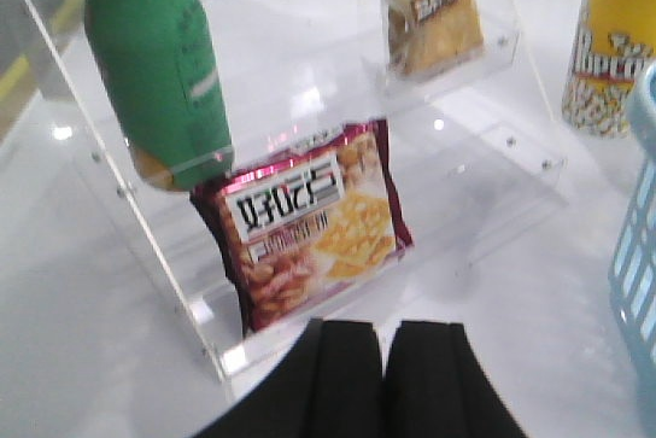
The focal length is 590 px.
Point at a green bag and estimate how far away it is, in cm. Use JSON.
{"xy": [163, 75], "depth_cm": 32.9}
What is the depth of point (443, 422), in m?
0.08
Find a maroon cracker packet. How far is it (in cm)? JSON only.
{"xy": [315, 225], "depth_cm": 39.9}
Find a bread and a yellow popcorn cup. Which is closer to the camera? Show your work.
Bread: at (433, 21), depth ≈ 45.1 cm
Yellow popcorn cup: at (633, 39), depth ≈ 51.9 cm
Depths: 45.1 < 51.9
Closer: bread
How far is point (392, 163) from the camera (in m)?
0.57
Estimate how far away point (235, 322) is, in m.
0.44
